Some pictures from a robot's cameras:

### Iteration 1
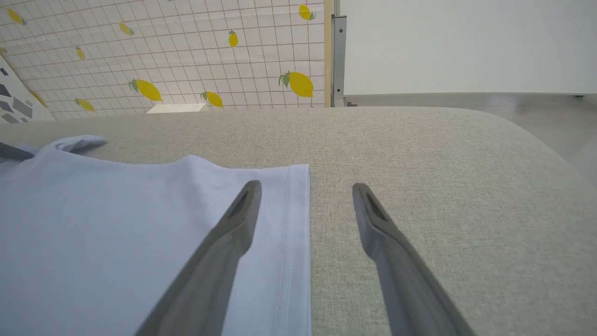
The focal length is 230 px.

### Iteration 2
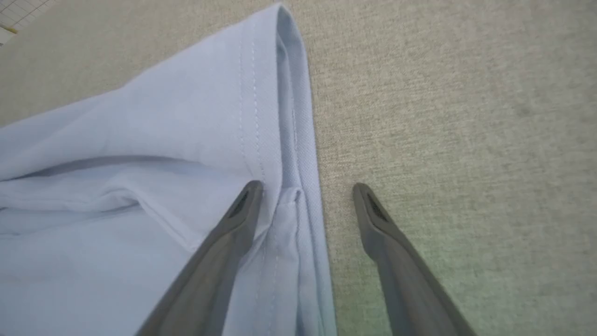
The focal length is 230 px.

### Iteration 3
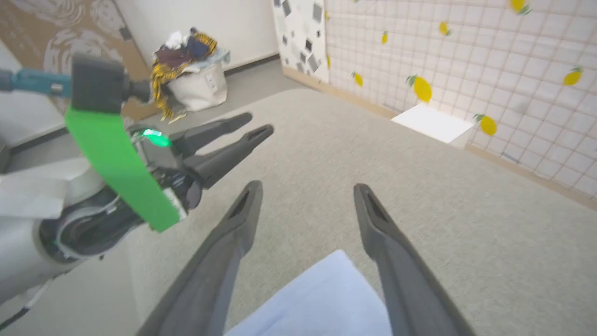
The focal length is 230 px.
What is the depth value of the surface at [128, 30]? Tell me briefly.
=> Estimated at 117.7 cm.
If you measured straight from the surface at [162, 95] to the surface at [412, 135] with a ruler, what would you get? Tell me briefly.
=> Around 138.8 cm, point to point.
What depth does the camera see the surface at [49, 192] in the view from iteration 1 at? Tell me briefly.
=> Roughly 21.5 cm from the viewpoint.
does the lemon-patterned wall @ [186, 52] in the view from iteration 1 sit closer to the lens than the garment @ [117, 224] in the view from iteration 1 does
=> No.
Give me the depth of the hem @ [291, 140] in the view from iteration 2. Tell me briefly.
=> 11.0 cm from the camera.
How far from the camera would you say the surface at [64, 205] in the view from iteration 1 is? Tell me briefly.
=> 20.4 cm from the camera.
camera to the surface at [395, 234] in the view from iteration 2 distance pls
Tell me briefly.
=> It's roughly 7.6 cm from the lens.
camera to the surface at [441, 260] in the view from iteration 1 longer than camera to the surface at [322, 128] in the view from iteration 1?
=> No.
